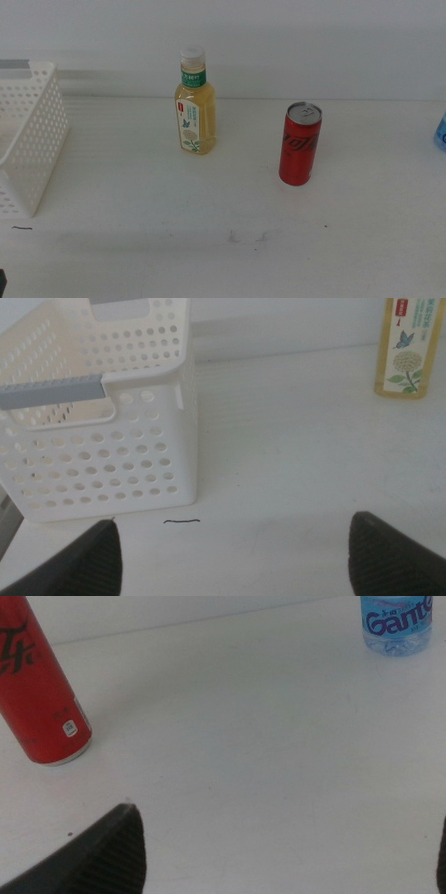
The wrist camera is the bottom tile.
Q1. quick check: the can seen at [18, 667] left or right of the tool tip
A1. left

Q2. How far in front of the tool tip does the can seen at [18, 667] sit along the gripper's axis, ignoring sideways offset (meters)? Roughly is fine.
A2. 0.25

